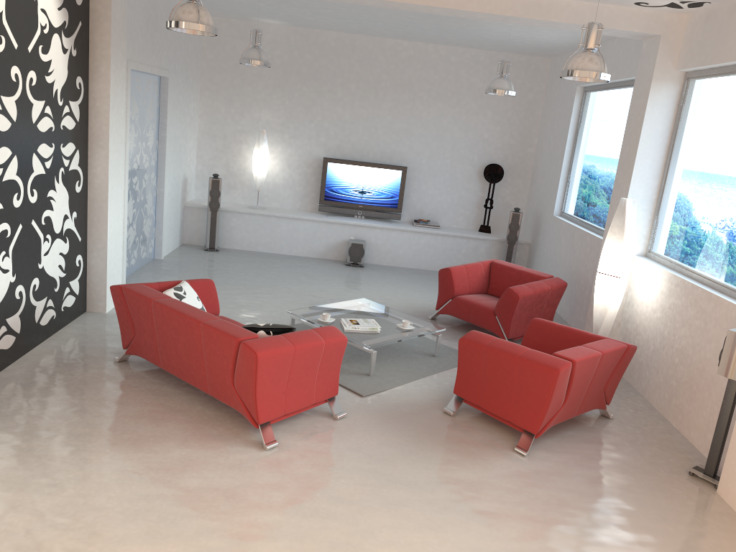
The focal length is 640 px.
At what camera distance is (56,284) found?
5776 mm

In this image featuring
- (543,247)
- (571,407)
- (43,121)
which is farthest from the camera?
(543,247)

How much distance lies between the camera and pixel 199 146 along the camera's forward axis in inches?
408

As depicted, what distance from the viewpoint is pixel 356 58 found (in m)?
10.1

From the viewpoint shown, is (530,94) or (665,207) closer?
(665,207)

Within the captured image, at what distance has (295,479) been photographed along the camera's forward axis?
13.0 feet

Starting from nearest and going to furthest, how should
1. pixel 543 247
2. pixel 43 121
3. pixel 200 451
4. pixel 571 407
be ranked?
pixel 200 451 → pixel 571 407 → pixel 43 121 → pixel 543 247

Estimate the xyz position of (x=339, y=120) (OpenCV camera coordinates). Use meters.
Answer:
(-0.46, -2.51, 10.30)

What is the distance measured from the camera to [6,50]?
15.0ft

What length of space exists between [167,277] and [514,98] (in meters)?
6.08

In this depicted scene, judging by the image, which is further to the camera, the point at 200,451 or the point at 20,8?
the point at 20,8

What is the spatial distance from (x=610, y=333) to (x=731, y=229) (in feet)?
6.14

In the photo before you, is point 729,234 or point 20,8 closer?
point 20,8

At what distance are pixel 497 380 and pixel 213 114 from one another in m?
7.24

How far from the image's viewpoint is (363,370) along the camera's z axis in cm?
581

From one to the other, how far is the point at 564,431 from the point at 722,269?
1844mm

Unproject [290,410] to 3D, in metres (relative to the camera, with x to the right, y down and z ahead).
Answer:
(-0.55, 0.95, 4.52)

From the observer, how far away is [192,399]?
192 inches

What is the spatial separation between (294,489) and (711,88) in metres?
4.89

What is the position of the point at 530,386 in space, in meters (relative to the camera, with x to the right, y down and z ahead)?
(1.18, 0.80, 4.62)

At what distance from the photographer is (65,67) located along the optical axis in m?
5.49

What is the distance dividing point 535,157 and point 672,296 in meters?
5.22

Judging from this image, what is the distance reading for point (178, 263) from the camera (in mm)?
8865
